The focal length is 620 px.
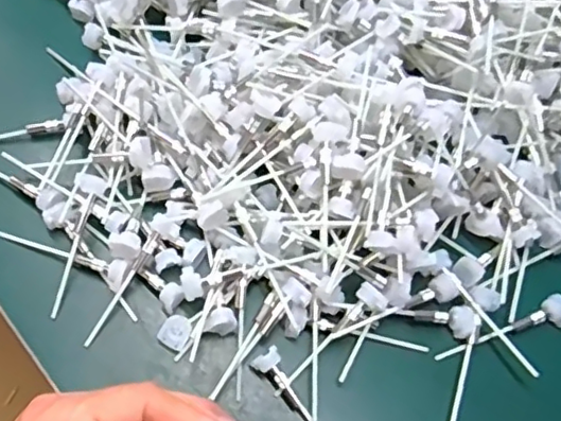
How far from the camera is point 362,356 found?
1.209 feet

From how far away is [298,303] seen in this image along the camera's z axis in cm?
35.9

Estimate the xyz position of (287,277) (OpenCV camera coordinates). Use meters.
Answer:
(0.004, 0.039, 0.362)

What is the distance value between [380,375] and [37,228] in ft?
0.770

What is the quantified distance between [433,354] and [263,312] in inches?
4.10

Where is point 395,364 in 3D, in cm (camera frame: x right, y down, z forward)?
(6.7, 9.1, 36.9)

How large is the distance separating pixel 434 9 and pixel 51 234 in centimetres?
29.3

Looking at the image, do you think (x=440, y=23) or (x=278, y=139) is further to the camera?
(x=440, y=23)

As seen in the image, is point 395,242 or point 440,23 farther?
point 440,23

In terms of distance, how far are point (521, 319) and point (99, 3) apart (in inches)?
13.80

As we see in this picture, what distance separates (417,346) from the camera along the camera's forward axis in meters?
0.375

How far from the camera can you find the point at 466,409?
354 mm

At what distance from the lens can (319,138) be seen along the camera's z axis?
14.46 inches

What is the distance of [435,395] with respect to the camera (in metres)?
0.360

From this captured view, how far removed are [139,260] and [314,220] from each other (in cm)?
10.6

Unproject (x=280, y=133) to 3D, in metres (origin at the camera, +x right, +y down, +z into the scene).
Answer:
(0.000, -0.046, 0.377)

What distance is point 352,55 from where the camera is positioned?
39.4cm

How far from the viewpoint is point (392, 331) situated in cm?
37.7

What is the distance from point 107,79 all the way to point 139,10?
70mm

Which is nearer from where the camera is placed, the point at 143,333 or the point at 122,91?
the point at 143,333

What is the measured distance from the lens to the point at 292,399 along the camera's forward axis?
1.132 ft
